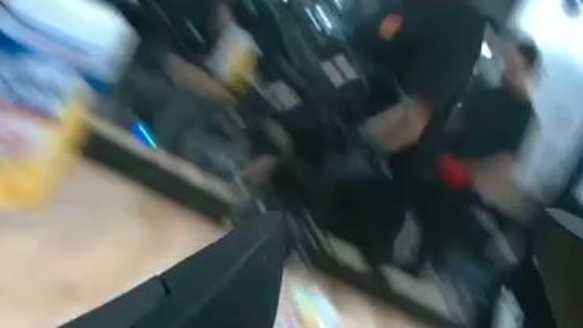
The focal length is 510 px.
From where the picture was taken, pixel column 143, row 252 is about 58.5 centimeters away.
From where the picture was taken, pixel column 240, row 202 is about 80.7 centimeters away.
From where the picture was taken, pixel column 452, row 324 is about 78.5 centimeters away.
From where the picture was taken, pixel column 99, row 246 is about 55.4 centimeters away.
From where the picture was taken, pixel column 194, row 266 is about 7.9 centimeters away.
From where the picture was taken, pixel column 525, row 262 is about 74.8 centimeters away.
